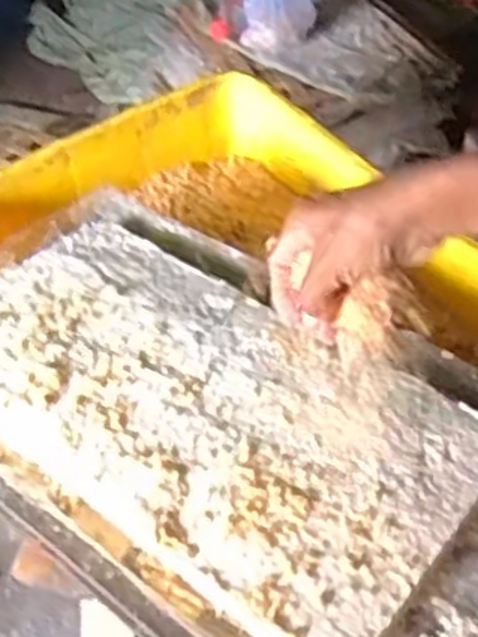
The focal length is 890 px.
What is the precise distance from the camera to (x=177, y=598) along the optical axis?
0.625 metres

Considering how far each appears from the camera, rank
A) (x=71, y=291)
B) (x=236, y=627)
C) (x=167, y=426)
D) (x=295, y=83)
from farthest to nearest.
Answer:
1. (x=295, y=83)
2. (x=71, y=291)
3. (x=167, y=426)
4. (x=236, y=627)

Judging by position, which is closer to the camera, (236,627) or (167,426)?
(236,627)

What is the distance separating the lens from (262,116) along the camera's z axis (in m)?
1.025

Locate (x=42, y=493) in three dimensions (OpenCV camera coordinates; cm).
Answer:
(-14.4, 12.7, 67.7)

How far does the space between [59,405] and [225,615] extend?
204 mm

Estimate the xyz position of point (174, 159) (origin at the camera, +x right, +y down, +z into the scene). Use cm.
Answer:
(-8.0, -19.6, 108.1)

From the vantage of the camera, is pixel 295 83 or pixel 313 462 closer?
pixel 313 462

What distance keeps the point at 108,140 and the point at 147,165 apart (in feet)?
0.232

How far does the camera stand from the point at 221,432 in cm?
67.7

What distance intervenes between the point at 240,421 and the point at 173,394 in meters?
0.058

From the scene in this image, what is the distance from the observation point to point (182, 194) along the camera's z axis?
1066 millimetres

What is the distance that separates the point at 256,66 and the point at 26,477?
3.268 feet

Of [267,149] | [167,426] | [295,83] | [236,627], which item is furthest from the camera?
[295,83]

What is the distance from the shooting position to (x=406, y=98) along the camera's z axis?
4.732ft

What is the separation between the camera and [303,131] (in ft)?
3.225

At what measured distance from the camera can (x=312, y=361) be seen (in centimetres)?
71.6

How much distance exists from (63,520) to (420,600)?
0.255m

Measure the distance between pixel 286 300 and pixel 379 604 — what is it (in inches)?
8.00

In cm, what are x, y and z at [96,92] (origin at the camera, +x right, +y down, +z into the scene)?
(-37.8, -59.9, 230.8)

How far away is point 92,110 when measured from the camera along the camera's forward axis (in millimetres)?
2168

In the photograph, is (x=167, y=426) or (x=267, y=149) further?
(x=267, y=149)

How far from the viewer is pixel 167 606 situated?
0.622 m
